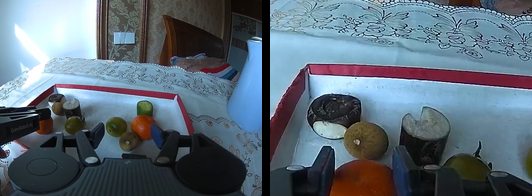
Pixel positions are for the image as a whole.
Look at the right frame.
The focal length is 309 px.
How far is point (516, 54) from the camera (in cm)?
40.6
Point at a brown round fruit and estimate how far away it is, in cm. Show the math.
Location: (366, 140)
Edge pixels: (343, 139), (388, 141)
Size in the image = √((388 - 343)² + (141 - 139)²) = 45 px
True size ≈ 3.1 cm
Depth = focal length · true size / size in the image = 309 · 3.1 / 45 = 21.3 cm
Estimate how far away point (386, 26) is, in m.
0.45
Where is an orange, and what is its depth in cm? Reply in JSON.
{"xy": [363, 195], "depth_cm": 15.2}
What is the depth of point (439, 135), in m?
0.20
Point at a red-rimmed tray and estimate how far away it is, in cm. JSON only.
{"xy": [449, 76], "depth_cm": 27.4}
